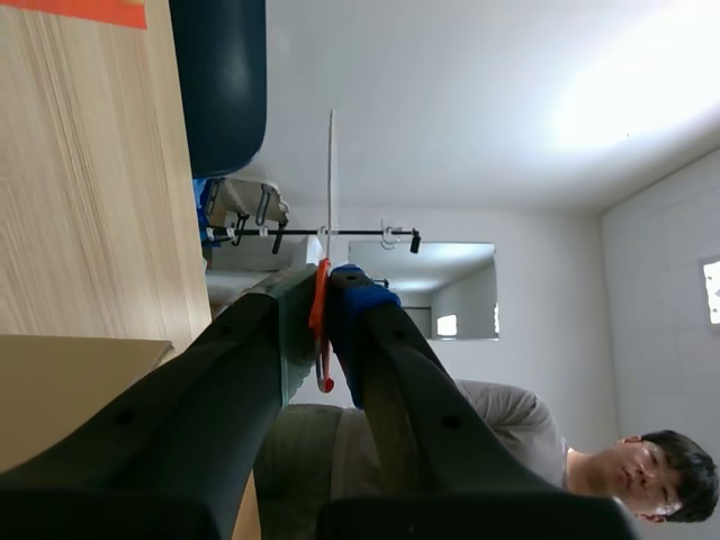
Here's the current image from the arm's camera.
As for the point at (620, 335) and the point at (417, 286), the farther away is the point at (417, 286).
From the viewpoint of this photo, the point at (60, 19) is 28 cm away.
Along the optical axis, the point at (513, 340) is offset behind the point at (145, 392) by 235 cm.
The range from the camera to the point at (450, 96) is 146 cm.
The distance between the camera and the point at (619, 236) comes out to 233 cm.
